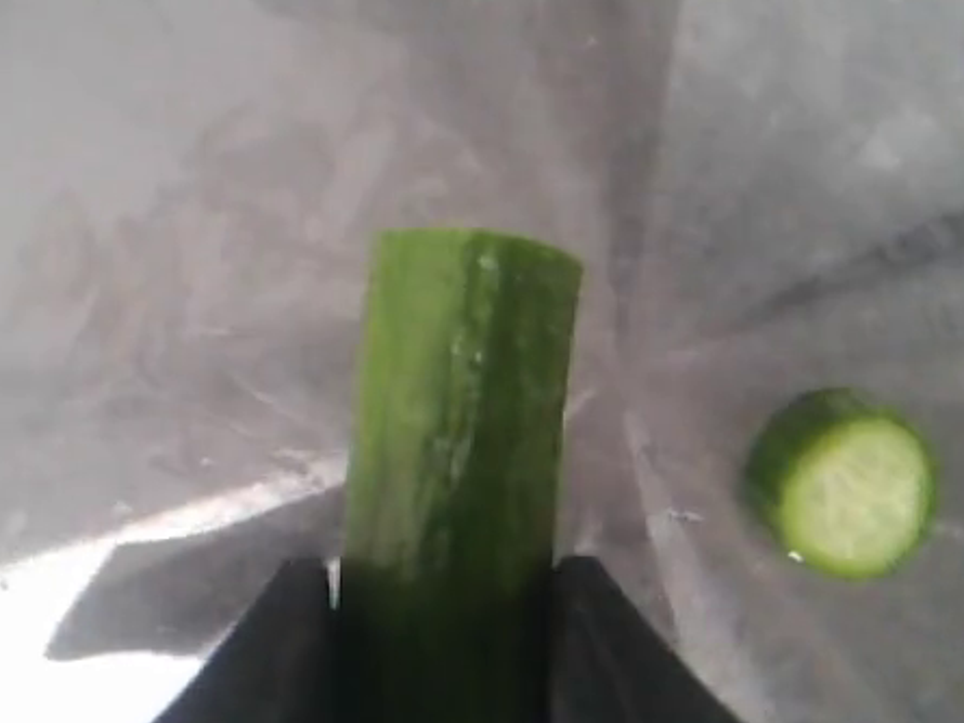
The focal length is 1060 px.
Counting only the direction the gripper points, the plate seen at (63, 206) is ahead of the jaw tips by 5.3 centimetres.
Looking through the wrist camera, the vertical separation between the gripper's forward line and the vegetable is 2.1 centimetres up.
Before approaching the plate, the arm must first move 5.4 centimetres to the left and 3.7 centimetres up.
